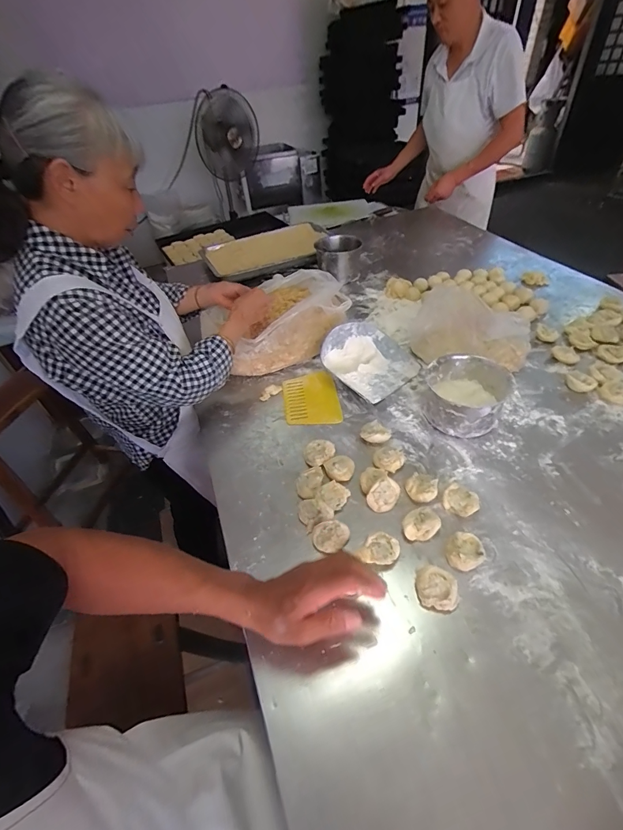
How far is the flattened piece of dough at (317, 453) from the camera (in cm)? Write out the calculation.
Opposite edges: (303, 452), (335, 452)
Real span ≈ 6.0 cm
Apparent span = 335 - 303 = 32 px
Focal length ≈ 370 px
Depth = focal length · real span / apparent span = 370 · 6.0 / 32 = 69.4 cm
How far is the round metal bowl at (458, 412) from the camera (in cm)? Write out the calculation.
Opposite edges: (424, 392), (513, 392)
Real span ≈ 17.1 cm
Apparent span = 513 - 424 = 89 px
Depth = focal length · real span / apparent span = 370 · 17.1 / 89 = 71.1 cm
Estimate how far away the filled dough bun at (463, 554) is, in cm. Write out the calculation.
Opposite edges: (465, 532), (465, 572)
Real span ≈ 5.9 cm
Apparent span = 572 - 532 = 40 px
Depth = focal length · real span / apparent span = 370 · 5.9 / 40 = 54.6 cm
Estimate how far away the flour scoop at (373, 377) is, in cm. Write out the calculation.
Opposite edges: (330, 331), (400, 387)
Real span ≈ 20.7 cm
Apparent span = √((400 - 330)² + (387 - 331)²) = 90 px
Depth = focal length · real span / apparent span = 370 · 20.7 / 90 = 85.1 cm
